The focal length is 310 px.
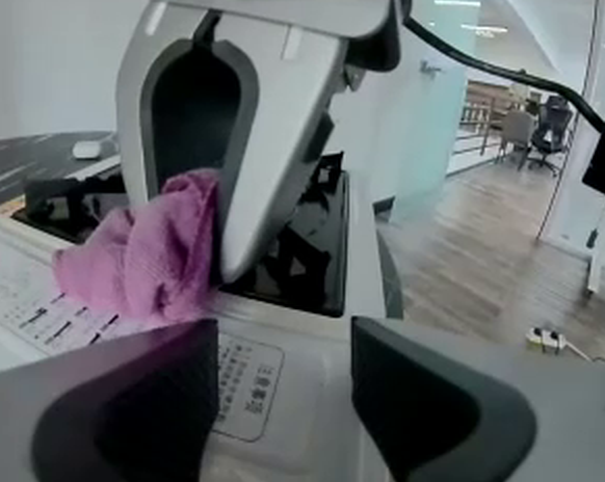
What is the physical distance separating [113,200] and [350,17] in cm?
18.9

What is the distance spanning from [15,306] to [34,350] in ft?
0.096

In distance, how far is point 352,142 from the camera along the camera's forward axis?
1570 millimetres

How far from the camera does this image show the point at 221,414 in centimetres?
9.5

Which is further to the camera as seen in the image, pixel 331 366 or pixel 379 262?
pixel 379 262

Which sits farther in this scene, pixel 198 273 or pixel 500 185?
pixel 500 185

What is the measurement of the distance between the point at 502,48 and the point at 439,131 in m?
2.313

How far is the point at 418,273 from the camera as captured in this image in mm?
1652

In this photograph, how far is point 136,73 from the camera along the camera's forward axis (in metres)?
0.117

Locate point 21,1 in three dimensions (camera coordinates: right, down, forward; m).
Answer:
(-0.739, -0.581, 0.474)

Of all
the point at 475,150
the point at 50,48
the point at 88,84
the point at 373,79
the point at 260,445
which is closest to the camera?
the point at 260,445

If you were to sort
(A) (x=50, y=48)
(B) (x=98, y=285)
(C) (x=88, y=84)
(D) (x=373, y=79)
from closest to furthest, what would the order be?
(B) (x=98, y=285)
(A) (x=50, y=48)
(C) (x=88, y=84)
(D) (x=373, y=79)

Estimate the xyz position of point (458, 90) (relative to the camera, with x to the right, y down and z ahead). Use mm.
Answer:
(1201, -1084, 2044)

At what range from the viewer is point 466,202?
2563 millimetres

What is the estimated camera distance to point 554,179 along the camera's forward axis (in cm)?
344.4

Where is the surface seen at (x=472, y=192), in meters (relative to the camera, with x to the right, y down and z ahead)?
(1.630, -0.411, 2.785)

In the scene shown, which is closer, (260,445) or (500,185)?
(260,445)

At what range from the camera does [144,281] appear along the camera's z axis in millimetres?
110

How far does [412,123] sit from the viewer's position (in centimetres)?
185.5

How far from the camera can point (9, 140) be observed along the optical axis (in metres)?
0.483

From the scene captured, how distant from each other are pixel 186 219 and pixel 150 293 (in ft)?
0.103

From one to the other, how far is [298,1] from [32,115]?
3.204 feet

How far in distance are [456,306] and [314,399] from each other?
1545mm
